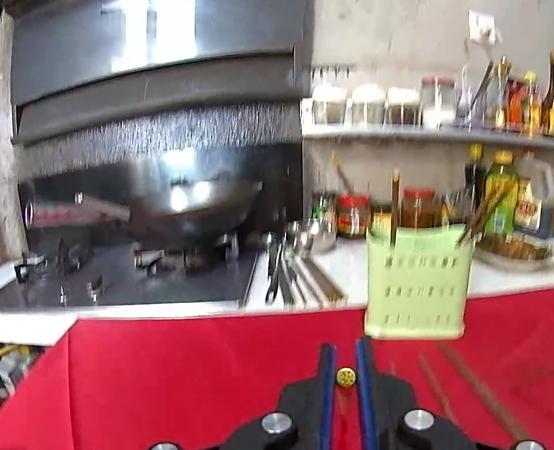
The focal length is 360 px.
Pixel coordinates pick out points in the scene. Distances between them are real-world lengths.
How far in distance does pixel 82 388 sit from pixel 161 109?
71.7cm

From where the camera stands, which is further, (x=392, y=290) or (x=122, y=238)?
(x=122, y=238)

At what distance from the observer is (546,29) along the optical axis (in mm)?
781

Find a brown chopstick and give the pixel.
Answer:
[346, 376]

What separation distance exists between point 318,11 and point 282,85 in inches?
9.44

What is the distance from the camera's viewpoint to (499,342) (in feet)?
1.292

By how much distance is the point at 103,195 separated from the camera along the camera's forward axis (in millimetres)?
973

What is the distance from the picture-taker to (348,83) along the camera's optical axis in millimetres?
883

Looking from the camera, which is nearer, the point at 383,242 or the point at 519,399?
the point at 519,399

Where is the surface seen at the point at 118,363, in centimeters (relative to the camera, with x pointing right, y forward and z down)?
(-22.4, 43.1, 17.7)

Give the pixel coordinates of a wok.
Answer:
[190, 207]

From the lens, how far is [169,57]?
83.0 centimetres

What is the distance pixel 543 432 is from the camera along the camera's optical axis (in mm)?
230

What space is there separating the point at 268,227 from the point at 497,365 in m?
0.707

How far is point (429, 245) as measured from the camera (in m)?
0.478

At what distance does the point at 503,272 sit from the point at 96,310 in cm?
79.9

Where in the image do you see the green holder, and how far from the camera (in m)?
[418, 282], 0.426 m

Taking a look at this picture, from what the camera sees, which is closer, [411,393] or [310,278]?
[411,393]

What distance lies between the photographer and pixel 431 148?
906 mm

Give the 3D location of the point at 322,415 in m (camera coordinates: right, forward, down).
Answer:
(0.010, 0.078, 0.046)
